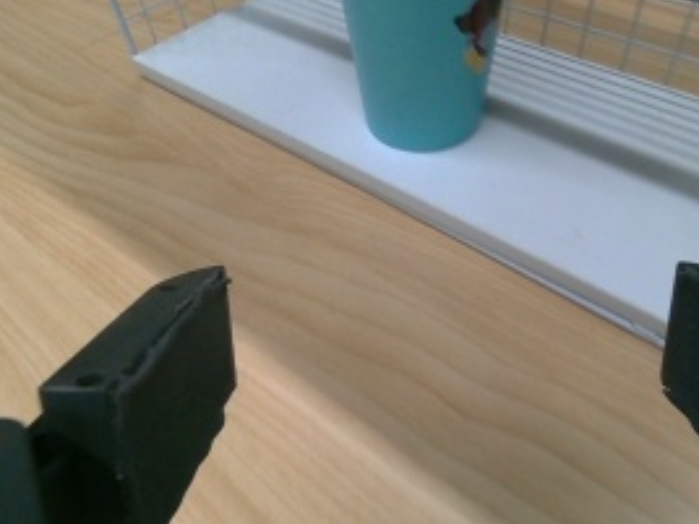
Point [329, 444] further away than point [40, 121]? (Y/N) N.
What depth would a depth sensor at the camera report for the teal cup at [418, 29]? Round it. 24 cm.
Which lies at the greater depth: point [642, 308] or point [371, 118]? Point [371, 118].
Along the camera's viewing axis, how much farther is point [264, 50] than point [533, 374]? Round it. 17 cm.
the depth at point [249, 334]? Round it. 24 cm.
